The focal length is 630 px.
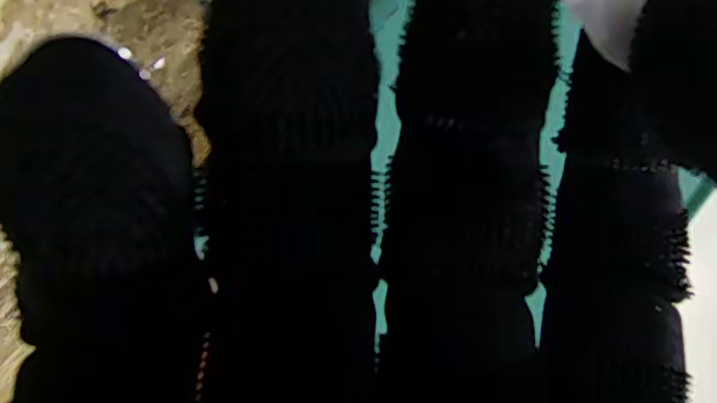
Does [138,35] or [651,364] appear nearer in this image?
[651,364]

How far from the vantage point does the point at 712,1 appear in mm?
70

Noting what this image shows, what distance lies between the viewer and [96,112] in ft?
0.26

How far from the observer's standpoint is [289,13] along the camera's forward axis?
0.269 ft

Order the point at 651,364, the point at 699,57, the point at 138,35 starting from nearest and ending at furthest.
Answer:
the point at 699,57
the point at 651,364
the point at 138,35

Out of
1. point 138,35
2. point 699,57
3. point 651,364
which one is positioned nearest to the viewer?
point 699,57

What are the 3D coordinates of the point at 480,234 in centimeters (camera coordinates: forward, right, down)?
(9.8, 1.9, 0.5)

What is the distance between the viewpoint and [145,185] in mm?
79

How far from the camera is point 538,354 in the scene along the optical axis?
10.1 centimetres

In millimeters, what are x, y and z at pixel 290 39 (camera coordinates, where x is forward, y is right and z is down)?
(82, -9, -21)

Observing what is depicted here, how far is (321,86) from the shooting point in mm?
84

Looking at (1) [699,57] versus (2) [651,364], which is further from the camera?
(2) [651,364]

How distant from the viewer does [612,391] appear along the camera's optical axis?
9.9 cm

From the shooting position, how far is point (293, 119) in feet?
0.28

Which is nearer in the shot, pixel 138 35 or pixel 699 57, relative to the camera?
pixel 699 57

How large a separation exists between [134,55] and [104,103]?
3.75 inches

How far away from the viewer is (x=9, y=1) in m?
0.12

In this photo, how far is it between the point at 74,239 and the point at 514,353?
0.06 metres

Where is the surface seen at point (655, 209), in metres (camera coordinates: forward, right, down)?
(0.102, 0.050, 0.001)

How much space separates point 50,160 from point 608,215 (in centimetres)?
8.1
